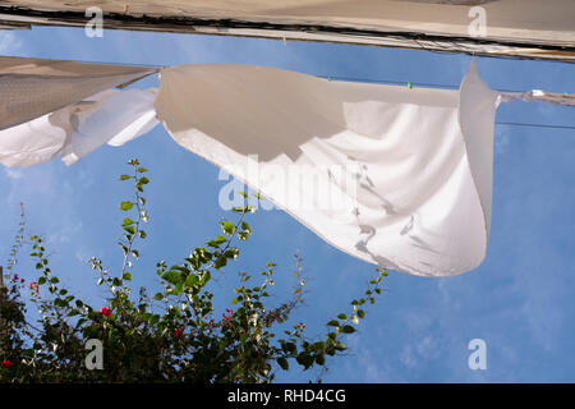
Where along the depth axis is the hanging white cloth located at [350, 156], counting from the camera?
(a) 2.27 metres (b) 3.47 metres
b
